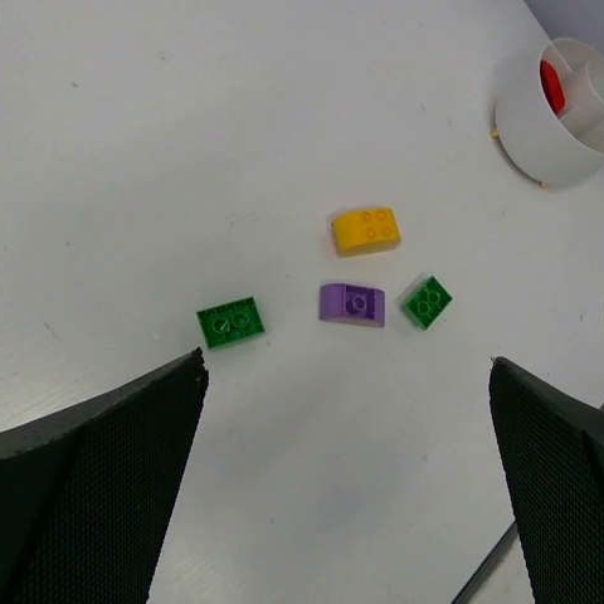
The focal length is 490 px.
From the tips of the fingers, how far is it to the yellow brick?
30.7 cm
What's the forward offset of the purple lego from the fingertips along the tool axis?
19.7 cm
